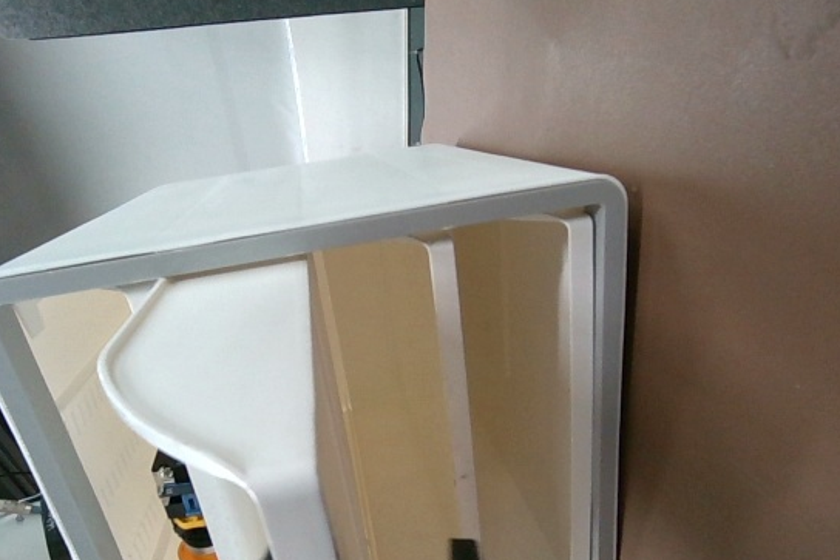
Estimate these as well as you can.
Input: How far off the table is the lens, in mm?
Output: 152
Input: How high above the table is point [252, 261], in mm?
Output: 178
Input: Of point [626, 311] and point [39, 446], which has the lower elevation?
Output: point [626, 311]
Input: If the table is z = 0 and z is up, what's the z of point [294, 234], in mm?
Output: 158
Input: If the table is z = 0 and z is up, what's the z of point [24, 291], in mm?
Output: 269
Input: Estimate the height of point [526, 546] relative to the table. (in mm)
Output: 31
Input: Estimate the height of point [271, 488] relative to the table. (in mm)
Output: 166
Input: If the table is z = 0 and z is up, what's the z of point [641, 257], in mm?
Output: 0
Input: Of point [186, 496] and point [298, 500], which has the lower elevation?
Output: point [298, 500]
